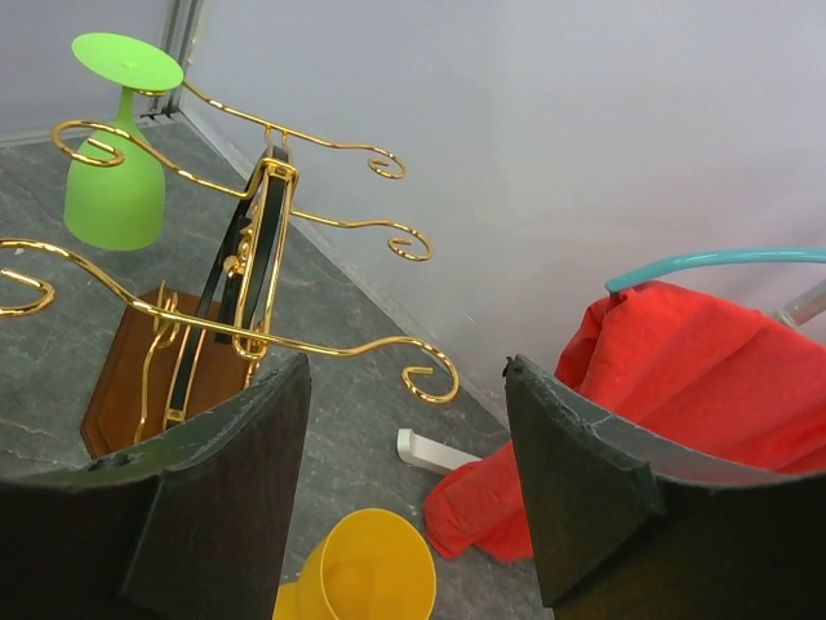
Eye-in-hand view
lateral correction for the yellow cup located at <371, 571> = left
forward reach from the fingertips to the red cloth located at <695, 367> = 11.8 cm
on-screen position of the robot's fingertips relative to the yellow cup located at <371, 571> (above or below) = above
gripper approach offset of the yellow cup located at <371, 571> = 0.7 cm
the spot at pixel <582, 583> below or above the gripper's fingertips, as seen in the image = below
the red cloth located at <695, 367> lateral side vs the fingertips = right
